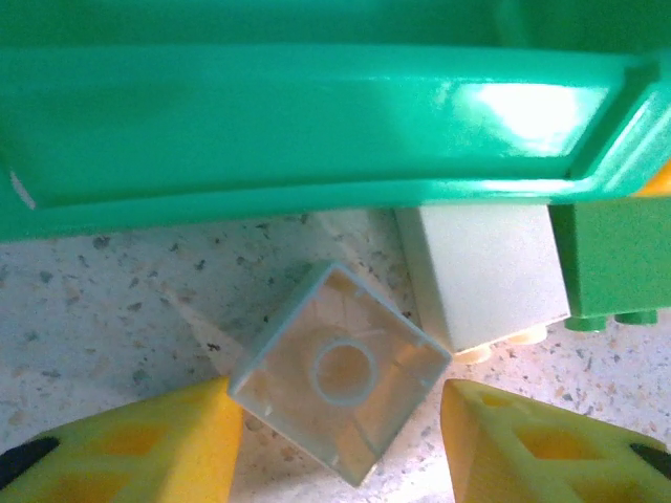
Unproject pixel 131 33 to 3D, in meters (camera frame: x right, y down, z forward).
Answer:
(-0.046, -0.049, 0.090)

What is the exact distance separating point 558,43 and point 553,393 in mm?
89

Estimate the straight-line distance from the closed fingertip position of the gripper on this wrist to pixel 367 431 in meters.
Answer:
0.01

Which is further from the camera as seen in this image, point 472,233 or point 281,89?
point 472,233

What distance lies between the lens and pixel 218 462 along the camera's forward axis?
77mm

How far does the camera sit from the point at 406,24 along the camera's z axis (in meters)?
0.10

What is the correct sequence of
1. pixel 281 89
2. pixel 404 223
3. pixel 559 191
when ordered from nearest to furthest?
pixel 281 89 < pixel 559 191 < pixel 404 223

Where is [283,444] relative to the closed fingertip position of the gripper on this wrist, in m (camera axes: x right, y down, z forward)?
(-0.014, 0.012, 0.005)

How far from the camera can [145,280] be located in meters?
0.09

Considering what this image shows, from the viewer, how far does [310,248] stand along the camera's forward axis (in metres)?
0.10

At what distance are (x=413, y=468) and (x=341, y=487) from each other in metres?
0.02

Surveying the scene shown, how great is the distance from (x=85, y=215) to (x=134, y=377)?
4.6 cm

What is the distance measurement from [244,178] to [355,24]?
0.06 m

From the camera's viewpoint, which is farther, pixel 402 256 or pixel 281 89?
pixel 402 256

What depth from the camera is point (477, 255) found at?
92 mm

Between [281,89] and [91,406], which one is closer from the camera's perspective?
[281,89]

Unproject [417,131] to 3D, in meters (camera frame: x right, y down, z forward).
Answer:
(0.013, -0.018, 0.063)

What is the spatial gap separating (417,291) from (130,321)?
0.07 meters

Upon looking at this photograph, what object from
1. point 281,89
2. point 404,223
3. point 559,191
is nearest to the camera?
point 281,89

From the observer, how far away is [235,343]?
0.10 meters

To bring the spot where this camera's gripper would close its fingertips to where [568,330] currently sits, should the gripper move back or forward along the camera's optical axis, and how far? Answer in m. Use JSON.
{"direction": "forward", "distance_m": 0.020}

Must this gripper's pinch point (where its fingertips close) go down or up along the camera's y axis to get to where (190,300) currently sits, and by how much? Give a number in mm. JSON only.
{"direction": "up", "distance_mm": 23}

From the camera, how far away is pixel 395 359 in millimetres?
81

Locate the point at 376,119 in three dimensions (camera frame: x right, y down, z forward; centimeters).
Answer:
(0.6, -1.9, 6.0)

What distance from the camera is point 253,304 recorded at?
0.10m

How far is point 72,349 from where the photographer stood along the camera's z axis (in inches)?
3.49
